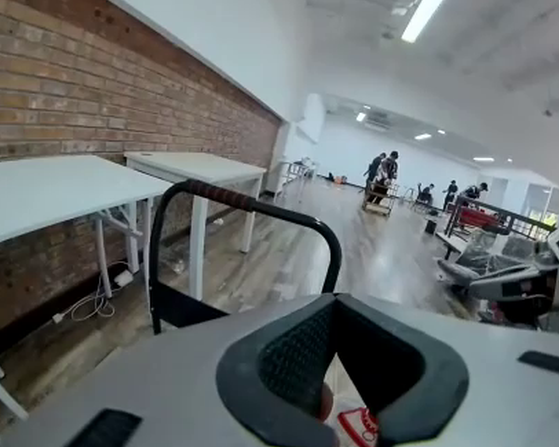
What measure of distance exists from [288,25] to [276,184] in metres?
2.464

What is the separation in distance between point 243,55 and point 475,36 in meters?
3.204

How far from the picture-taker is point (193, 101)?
1357mm

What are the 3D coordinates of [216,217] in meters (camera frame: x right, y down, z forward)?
(-0.697, -0.054, 2.351)

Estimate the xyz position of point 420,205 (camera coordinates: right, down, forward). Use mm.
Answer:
(3419, -375, 4303)

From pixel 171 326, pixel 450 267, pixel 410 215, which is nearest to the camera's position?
pixel 171 326

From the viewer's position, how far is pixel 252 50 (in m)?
1.487

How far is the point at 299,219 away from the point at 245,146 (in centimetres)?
222.9

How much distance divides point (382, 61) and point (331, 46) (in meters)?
0.966

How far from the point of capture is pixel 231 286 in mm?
1413

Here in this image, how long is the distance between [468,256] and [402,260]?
780 millimetres

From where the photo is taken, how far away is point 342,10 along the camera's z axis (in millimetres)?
1867

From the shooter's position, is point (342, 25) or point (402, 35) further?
point (342, 25)

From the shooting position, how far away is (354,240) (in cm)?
262.4

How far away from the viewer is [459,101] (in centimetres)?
238.1

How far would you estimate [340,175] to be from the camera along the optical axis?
5.091m

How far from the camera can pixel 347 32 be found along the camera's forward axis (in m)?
2.457

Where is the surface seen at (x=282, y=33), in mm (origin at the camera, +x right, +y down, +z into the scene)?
(-78, -2100, 1792)

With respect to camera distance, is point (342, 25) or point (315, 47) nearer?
point (342, 25)

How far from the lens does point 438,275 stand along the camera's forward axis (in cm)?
193.4

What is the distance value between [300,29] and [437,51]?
2.354 meters

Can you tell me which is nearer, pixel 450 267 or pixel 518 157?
pixel 450 267

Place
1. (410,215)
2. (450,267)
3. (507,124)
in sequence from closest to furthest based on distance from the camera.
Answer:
(450,267) → (507,124) → (410,215)
